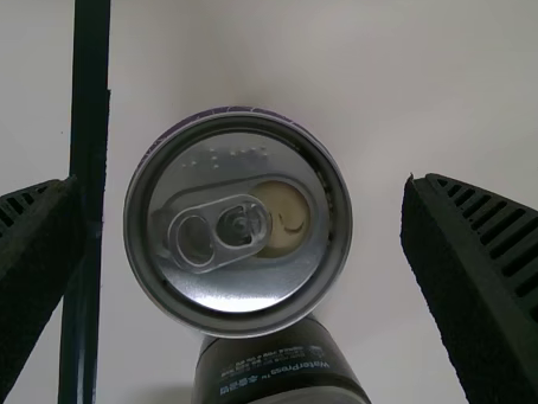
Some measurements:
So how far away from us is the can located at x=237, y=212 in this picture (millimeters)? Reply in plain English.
From where the picture was taken, the can located at x=237, y=212 is about 112 mm away.

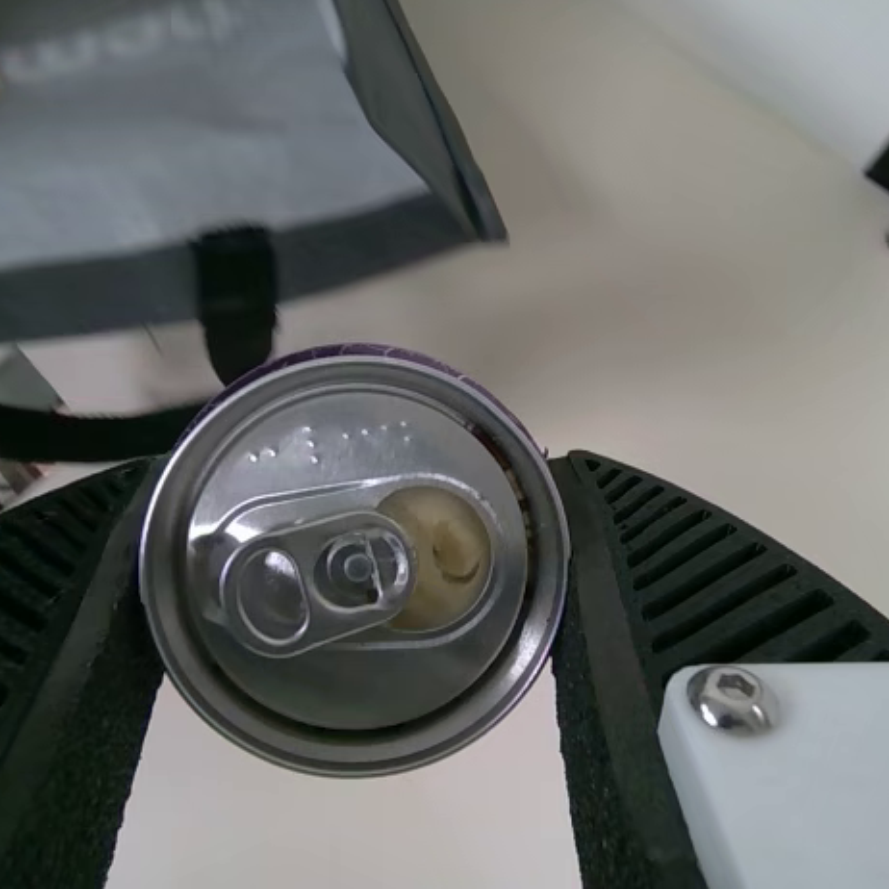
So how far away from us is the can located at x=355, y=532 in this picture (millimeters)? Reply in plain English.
From where the picture was taken, the can located at x=355, y=532 is about 94 mm away.

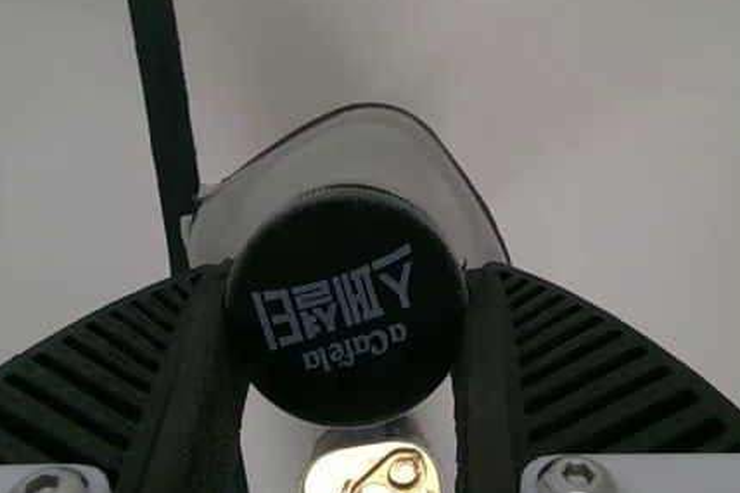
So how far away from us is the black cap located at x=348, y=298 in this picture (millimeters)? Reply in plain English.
From where the picture was taken, the black cap located at x=348, y=298 is about 109 mm away.

